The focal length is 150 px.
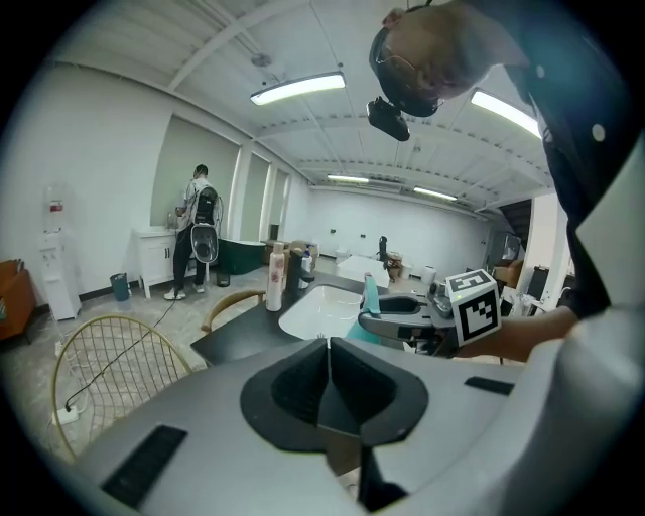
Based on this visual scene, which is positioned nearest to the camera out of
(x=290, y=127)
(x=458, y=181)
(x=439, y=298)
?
(x=439, y=298)

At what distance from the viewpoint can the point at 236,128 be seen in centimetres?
213.9

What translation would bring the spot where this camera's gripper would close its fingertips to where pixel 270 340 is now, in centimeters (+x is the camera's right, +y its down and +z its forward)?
(-14.8, 15.4, 24.2)

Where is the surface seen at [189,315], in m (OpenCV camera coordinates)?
(-1.486, 0.622, 1.290)

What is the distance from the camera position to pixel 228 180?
2525mm

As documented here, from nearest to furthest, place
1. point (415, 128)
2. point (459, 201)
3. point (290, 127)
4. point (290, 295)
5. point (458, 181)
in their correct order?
point (290, 295), point (415, 128), point (290, 127), point (458, 181), point (459, 201)

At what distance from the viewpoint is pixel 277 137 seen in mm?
2656

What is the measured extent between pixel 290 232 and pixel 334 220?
1486 mm

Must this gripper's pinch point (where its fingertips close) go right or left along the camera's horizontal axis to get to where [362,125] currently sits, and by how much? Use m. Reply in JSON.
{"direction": "right", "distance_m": 0.552}

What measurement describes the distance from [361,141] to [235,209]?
9.277 feet

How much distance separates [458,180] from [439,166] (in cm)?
76.5

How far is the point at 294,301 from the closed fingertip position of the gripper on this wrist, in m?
0.475

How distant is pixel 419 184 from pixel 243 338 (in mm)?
4788

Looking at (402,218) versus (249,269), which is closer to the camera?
(249,269)

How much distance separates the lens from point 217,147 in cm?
203.3

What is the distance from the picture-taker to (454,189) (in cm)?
298.4

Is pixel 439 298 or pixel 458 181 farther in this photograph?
pixel 458 181

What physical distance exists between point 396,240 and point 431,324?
4.907 m

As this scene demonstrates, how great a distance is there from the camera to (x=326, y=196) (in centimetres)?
489.2

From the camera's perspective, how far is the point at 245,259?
2656 millimetres

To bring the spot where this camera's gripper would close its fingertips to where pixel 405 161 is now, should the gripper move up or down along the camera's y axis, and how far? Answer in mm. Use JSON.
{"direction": "up", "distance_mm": 2212}

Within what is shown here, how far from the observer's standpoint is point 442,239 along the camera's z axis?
406.6 cm

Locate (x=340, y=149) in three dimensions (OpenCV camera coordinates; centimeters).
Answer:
(33.2, -245.0, 294.6)

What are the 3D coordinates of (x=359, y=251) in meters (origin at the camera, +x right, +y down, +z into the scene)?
(1.126, -0.267, 4.939)

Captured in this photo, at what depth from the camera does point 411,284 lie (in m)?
3.861

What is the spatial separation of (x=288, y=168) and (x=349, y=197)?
6.743 ft
